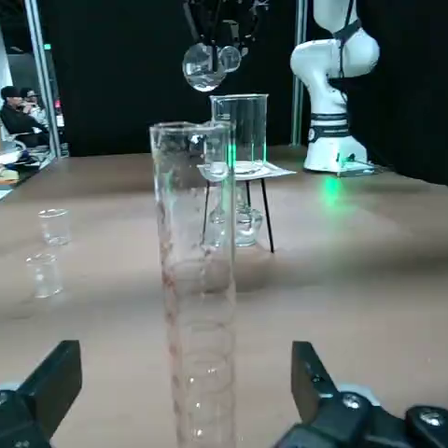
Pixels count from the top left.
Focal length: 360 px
**Question:** If I want the fingers aimed exactly at the graduated cylinder seen at <195, 280>, how do I shift them without going forward, in cm? Answer in JSON. Count left and up as positive.
**Answer:** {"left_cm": -0.4, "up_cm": 3.4}

